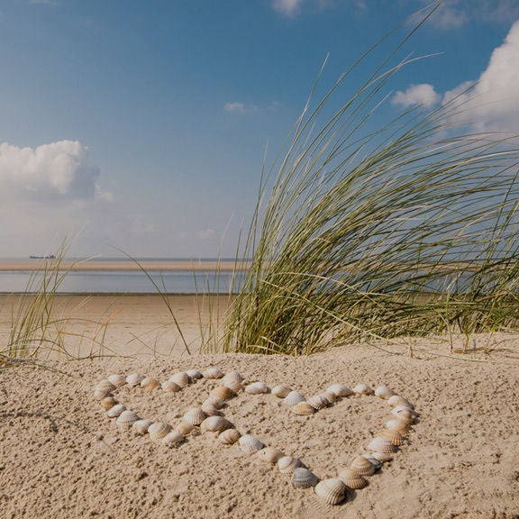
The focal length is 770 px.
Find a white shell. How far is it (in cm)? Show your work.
Pixel: (331, 490)
Endpoints: (315, 487), (345, 494)
Apparent span = sqrt((345 - 315)^2 + (494 - 487)^2) = 31 px
Physical span ≈ 3.0 cm
Depth = focal length * physical span / apparent span = 770 * 3.0 / 31 = 74.5 cm
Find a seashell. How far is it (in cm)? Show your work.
Pixel: (215, 424)
Endpoints: (200, 424), (232, 424)
Apparent span = 232 - 200 = 32 px
Physical span ≈ 3.7 cm
Depth = focal length * physical span / apparent span = 770 * 3.7 / 32 = 89.0 cm
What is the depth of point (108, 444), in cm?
86.5
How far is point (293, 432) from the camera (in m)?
0.862
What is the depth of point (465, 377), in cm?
97.5
